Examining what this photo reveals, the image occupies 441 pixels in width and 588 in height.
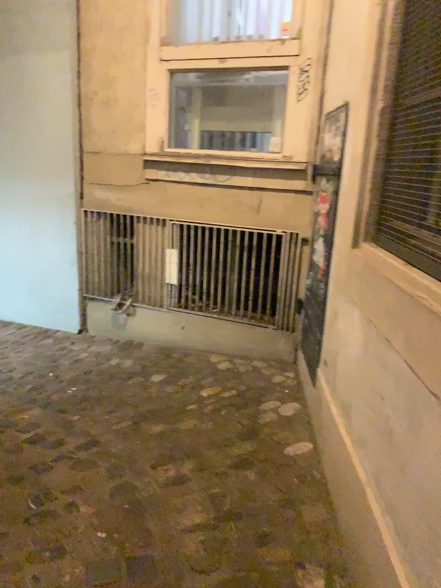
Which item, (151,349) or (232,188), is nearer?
(232,188)

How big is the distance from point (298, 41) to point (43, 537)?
8.18ft

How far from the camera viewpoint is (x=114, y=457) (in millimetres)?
2051

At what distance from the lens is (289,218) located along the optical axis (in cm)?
273

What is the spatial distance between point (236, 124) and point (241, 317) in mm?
1186

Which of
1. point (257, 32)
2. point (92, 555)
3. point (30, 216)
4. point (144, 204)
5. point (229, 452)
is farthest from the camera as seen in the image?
point (30, 216)

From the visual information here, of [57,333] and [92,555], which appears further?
[57,333]

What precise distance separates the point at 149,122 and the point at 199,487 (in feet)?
6.92

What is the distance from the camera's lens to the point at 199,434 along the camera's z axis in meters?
2.23

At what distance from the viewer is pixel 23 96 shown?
3350mm

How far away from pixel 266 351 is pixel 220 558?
156 cm

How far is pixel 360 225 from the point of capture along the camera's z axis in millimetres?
1707

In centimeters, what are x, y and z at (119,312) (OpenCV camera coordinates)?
(-70, 17, 338)

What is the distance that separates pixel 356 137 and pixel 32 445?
1.86m

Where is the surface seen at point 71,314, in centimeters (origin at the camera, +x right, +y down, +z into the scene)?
(-109, 20, 356)

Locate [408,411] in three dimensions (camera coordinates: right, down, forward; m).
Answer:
(0.43, 0.28, 1.10)

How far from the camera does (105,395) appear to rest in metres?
2.61

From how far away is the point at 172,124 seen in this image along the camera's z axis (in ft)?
9.70

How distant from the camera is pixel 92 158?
3.22 metres

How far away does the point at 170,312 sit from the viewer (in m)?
3.22

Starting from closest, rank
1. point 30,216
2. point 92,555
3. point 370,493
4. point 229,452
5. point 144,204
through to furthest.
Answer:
point 370,493 → point 92,555 → point 229,452 → point 144,204 → point 30,216

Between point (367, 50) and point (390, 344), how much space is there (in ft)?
3.49

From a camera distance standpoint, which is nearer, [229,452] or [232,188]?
[229,452]
